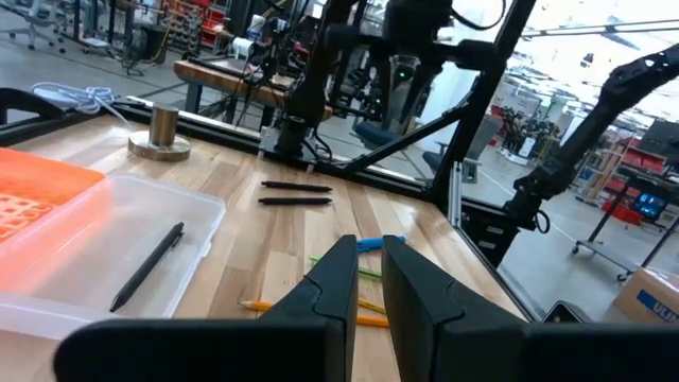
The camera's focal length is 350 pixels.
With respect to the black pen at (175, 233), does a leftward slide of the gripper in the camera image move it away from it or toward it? toward it
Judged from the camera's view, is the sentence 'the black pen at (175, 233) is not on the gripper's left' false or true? false
